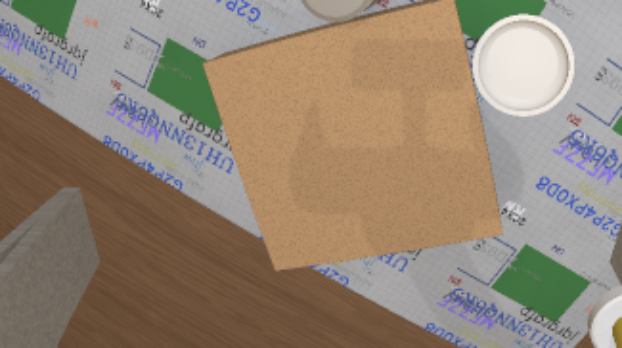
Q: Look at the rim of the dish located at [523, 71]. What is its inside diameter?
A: roughly 8 cm
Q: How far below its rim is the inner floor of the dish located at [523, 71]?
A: roughly 1 cm
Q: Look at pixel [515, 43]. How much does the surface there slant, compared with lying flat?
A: roughly 0°
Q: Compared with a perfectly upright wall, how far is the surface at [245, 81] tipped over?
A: roughly 90°
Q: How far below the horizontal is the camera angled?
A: roughly 64°
